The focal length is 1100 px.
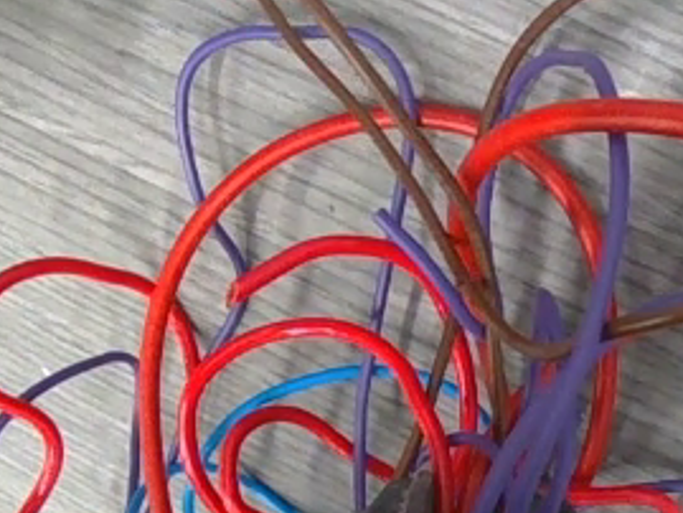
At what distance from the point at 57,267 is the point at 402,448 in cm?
6.9

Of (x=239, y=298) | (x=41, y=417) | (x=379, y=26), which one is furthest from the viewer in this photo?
(x=41, y=417)

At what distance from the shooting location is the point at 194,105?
0.602ft

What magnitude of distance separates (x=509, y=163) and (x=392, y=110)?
1.8 cm

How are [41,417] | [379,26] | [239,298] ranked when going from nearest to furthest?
[379,26] → [239,298] → [41,417]

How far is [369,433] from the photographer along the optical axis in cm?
19.1

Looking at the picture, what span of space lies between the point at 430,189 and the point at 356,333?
0.03 meters

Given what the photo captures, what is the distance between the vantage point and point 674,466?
16.6cm

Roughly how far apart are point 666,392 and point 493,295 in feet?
0.10

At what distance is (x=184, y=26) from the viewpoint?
0.588 feet

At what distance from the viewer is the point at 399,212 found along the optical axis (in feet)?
0.57

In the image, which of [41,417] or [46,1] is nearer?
[46,1]

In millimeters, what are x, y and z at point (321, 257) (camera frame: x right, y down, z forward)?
(-3, 0, 178)

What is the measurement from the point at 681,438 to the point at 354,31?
7.8 cm

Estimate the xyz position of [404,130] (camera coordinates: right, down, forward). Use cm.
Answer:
(1.0, -1.8, 16.3)

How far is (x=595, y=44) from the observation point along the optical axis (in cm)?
14.9

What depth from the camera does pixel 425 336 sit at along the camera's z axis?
0.590ft

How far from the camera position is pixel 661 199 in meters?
0.15

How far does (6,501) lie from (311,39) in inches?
5.17

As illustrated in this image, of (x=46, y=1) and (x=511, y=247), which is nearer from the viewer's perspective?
(x=511, y=247)

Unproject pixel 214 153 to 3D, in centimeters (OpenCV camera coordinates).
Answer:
(-2.0, -1.6, 18.5)

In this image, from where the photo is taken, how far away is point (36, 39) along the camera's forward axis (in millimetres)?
193

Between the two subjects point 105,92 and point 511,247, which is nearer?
point 511,247
